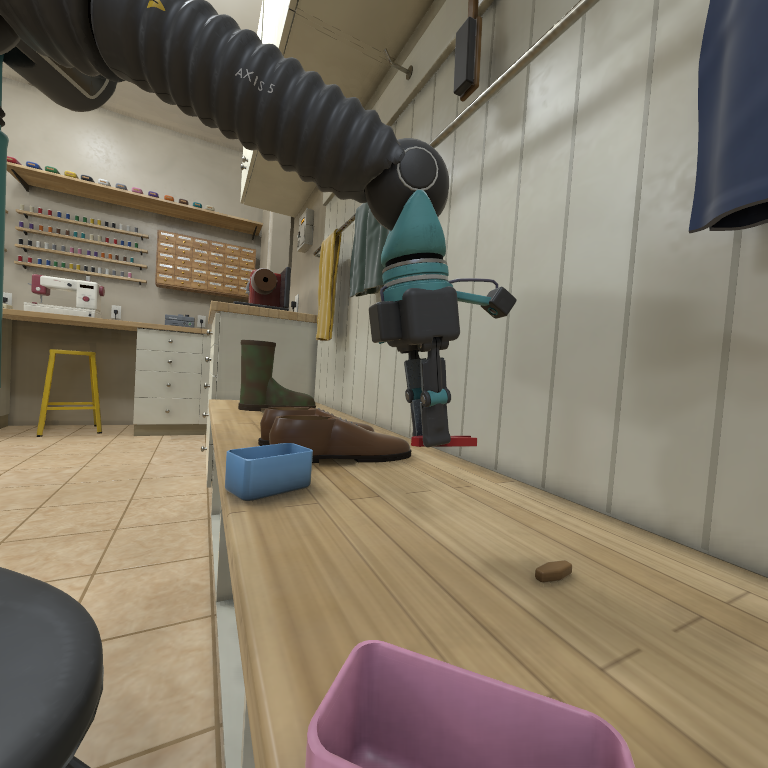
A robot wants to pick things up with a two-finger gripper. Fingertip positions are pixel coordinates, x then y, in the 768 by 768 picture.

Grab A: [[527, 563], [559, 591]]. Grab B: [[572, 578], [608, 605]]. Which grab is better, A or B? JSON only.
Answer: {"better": "A", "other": "misses"}

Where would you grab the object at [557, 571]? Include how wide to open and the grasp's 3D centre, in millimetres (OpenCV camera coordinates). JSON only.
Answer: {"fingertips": [[537, 561], [569, 591]], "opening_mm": 44, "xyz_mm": [146, 166, 309]}

